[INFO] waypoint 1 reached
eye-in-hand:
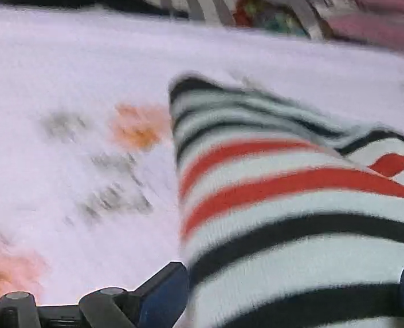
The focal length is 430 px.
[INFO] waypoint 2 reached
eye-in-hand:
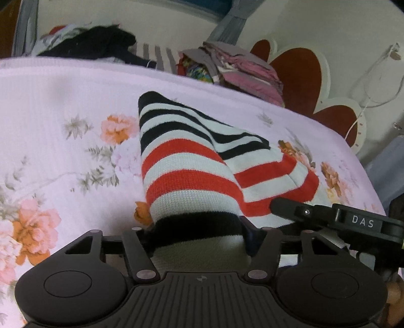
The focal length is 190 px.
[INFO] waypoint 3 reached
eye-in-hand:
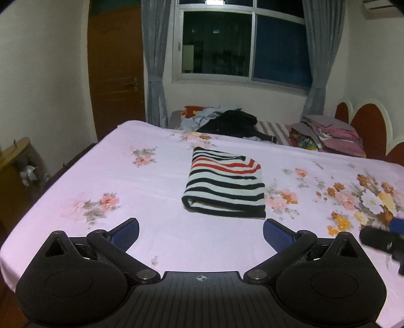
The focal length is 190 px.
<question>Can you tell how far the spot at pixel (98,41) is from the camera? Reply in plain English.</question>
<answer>The camera's distance to the spot at pixel (98,41) comes out to 64.4 inches.</answer>
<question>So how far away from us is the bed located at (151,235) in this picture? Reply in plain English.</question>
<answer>The depth of the bed located at (151,235) is 16.7 inches.</answer>
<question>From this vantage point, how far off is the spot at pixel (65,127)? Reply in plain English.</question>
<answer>The spot at pixel (65,127) appears at a camera distance of 74.6 inches.</answer>
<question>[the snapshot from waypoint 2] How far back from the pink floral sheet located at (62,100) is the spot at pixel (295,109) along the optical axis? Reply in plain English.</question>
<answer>The spot at pixel (295,109) is farther from the camera than the pink floral sheet located at (62,100) by 36.8 inches.</answer>
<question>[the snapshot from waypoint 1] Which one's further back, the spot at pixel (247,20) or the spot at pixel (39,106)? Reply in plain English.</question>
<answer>Of the spot at pixel (247,20) and the spot at pixel (39,106), the camera is farther from the spot at pixel (247,20).</answer>
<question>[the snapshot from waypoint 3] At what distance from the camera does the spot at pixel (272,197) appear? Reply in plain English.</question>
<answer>Along the camera's viewing axis, the spot at pixel (272,197) is 21.8 inches out.</answer>
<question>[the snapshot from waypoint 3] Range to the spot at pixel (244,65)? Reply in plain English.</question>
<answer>The camera sees the spot at pixel (244,65) at a depth of 72.8 inches.</answer>
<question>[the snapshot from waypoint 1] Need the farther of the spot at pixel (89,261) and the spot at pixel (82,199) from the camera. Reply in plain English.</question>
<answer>Out of the spot at pixel (89,261) and the spot at pixel (82,199), the one further from the camera is the spot at pixel (82,199).</answer>
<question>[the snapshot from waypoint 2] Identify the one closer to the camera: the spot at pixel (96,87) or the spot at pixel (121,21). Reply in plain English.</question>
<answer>Looking at the spot at pixel (96,87) and the spot at pixel (121,21), the camera sits closer to the spot at pixel (96,87).</answer>
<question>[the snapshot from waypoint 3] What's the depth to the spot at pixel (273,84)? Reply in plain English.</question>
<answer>The spot at pixel (273,84) sits 74.3 inches from the camera.</answer>
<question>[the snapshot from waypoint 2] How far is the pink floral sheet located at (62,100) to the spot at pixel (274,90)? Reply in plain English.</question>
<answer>The actual distance between the pink floral sheet located at (62,100) and the spot at pixel (274,90) is close to 39.4 inches.</answer>
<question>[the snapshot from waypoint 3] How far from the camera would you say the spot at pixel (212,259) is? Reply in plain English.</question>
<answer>The camera's distance to the spot at pixel (212,259) comes out to 14.9 inches.</answer>
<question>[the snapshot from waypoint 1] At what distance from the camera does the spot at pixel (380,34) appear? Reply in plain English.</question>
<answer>Measured from the camera, the spot at pixel (380,34) is 36.0 inches away.</answer>
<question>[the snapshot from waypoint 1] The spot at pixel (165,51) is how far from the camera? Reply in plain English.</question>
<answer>The distance between the lens and the spot at pixel (165,51) is 17.9 inches.</answer>
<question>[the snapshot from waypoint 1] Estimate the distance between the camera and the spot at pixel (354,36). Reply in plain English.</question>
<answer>The depth of the spot at pixel (354,36) is 35.5 inches.</answer>
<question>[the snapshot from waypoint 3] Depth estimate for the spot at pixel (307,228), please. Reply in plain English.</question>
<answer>The camera is separated from the spot at pixel (307,228) by 17.6 inches.</answer>
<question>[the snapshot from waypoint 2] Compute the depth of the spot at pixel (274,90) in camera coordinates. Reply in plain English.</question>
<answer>The camera's distance to the spot at pixel (274,90) comes out to 37.5 inches.</answer>
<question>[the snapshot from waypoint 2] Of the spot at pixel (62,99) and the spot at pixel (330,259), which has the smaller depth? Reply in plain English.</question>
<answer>Looking at the spot at pixel (62,99) and the spot at pixel (330,259), the camera sits closer to the spot at pixel (330,259).</answer>
